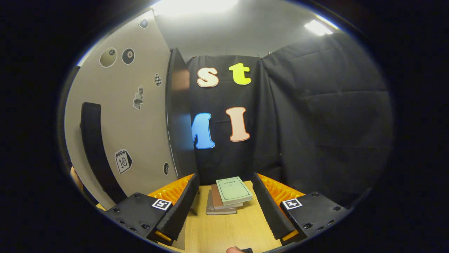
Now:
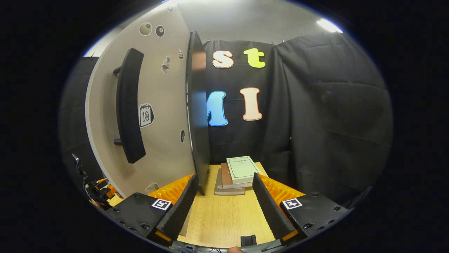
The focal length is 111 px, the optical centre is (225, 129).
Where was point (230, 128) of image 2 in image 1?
[217, 150]
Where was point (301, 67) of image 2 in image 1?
[287, 81]
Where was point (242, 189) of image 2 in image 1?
[233, 208]
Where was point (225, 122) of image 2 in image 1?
[212, 144]
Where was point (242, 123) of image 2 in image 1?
[230, 145]
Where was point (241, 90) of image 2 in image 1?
[227, 111]
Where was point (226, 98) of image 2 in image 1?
[211, 120]
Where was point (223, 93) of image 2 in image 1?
[208, 115]
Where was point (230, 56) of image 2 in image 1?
[215, 73]
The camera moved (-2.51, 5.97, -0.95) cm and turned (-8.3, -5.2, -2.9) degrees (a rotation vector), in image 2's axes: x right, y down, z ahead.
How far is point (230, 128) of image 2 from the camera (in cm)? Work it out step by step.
Same point in image 1: (217, 150)
Lens distortion: small
With the camera's turn undone = (217, 150) rotated by (8.3, 5.2, 2.9) degrees = (227, 133)
Shift in y = 133 - 128 = 5 px, too small to triangulate
Depth ≈ 83.0 cm
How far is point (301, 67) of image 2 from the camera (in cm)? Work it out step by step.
Same point in image 1: (287, 81)
Lens distortion: too large to triangulate
Depth ≈ 58.7 cm
